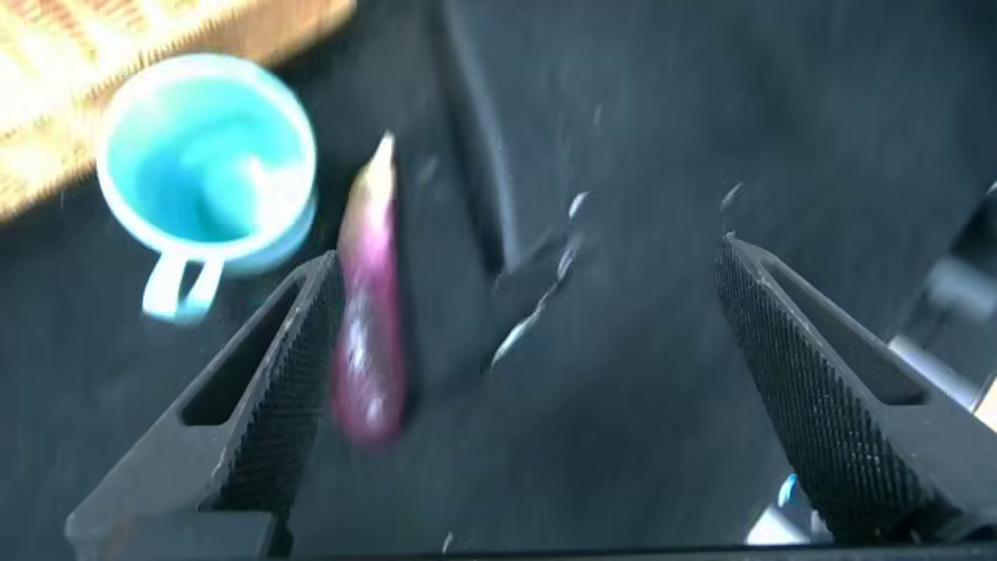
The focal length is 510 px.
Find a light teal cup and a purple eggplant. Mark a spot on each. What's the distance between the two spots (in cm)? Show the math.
Light teal cup: pixel (206, 148), depth ≈ 26.0 cm
Purple eggplant: pixel (368, 357), depth ≈ 26.5 cm
Difference across the image ≈ 13.7 cm
Depth difference = 26.5 - 26.0 = 0.5 cm
Straight-line distance = sqrt(difference across the image^2 + depth difference^2) = sqrt(13.7^2 + 0.5^2) = 13.7 cm
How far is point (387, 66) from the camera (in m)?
0.323
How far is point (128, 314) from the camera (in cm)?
26.8
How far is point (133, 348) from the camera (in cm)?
26.7
